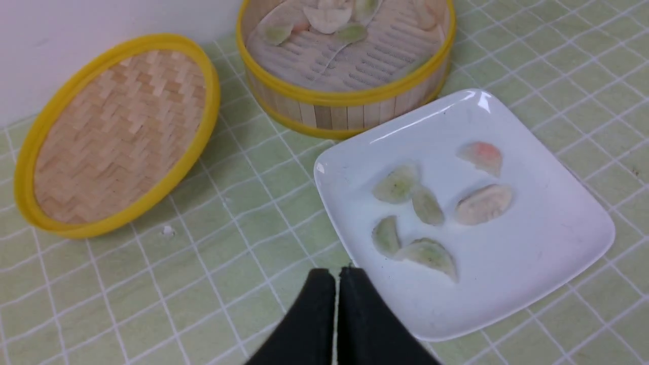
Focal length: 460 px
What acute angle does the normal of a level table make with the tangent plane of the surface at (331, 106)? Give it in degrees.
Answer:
1
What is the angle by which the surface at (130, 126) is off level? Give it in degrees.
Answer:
17
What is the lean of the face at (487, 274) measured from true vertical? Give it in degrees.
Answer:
88
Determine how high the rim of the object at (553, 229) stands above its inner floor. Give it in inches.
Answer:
0.7
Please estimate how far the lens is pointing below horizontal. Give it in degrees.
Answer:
57
